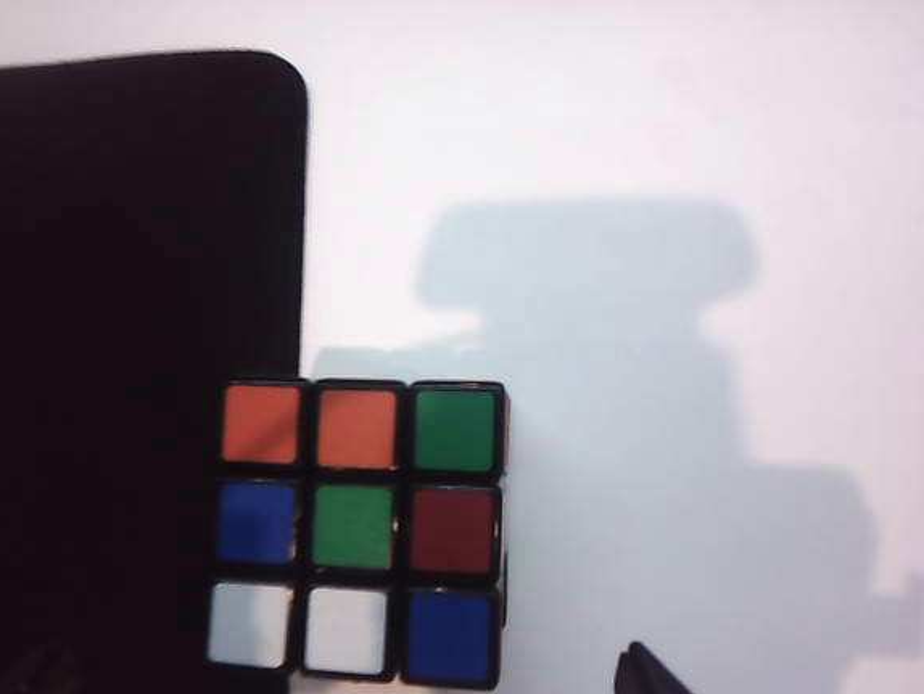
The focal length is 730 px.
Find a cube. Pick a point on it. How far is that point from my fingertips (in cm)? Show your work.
Where the fingertips would meet: at (349, 669), depth ≈ 9.6 cm
Cube: at (346, 619), depth ≈ 14.1 cm
Ahead = object depth - fingertip depth = 14.1 - 9.6 = 4.5 cm
Right of the fingertips ≈ -0.5 cm
Down from the fingertips ≈ 0.8 cm
Straight-line distance = √(ahead² + right² + down²) = √(4.5² + (-0.5)² + 0.8²) = 4.6 cm
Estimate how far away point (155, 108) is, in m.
0.21
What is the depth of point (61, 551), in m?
0.21
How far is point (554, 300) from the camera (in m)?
0.20
